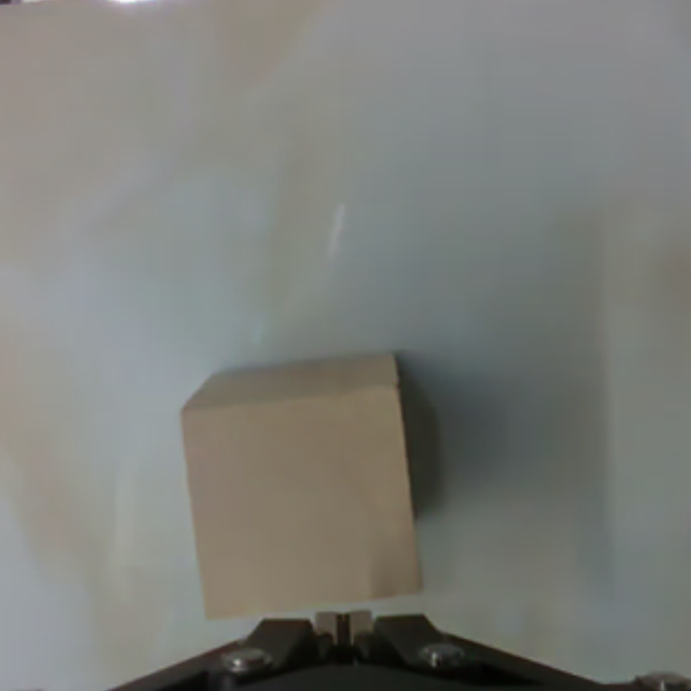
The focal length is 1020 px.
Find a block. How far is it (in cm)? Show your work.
Pixel: (293, 427)
Edge pixels: (190, 500), (406, 473)
Size in the image = √((406 - 190)² + (500 - 473)²) = 218 px
Actual size ≈ 5.8 cm
Depth = focal length × actual size / size in the image = 1020 × 5.8 / 218 = 27.1 cm
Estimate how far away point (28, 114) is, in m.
0.317
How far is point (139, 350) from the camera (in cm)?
32.7
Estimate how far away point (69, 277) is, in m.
0.324
